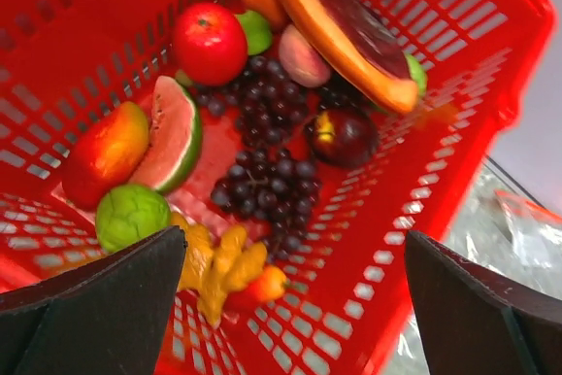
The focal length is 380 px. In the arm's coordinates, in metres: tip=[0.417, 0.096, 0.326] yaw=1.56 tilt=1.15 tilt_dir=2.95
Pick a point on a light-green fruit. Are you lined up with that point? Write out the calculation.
Light-green fruit: at (132, 211)
Spot straight below the gripper: (208, 262)
Offset right in the image ≈ -0.074 m
Offset up in the image ≈ 0.043 m
Image right, in the arm's axes = (cos(yaw), sin(yaw)) = (cos(1.56), sin(1.56)) = (0.011, 1.000)
Image up, in the arm's axes = (-sin(yaw), cos(yaw)) = (-1.000, 0.011)
Move = offset right × image right + offset up × image up = -0.074 × (0.011, 1.000) + 0.043 × (-1.000, 0.011) = (-0.044, -0.074) m
Goal = tip + move = (0.417, 0.096) + (-0.044, -0.074) = (0.373, 0.022) m
Distance to move = √((-0.044)² + (-0.074)²) = 0.086 m
Lined up (within 0.02 m)? 0.086 ≥ 0.02, so no
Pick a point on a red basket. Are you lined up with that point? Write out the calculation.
Red basket: at (87, 21)
Spot straight below the gripper: (208, 262)
Offset right in the image ≈ -0.114 m
Offset up in the image ≈ 0.167 m
Image right, in the arm's axes = (cos(yaw), sin(yaw)) = (cos(1.56), sin(1.56)) = (0.011, 1.000)
Image up, in the arm's axes = (-sin(yaw), cos(yaw)) = (-1.000, 0.011)
Move = offset right × image right + offset up × image up = -0.114 × (0.011, 1.000) + 0.167 × (-1.000, 0.011) = (-0.168, -0.112) m
Goal = tip + move = (0.417, 0.096) + (-0.168, -0.112) = (0.249, -0.016) m
Distance to move = √((-0.168)² + (-0.112)²) = 0.202 m
Lined up (within 0.02 m)? 0.202 ≥ 0.02, so no
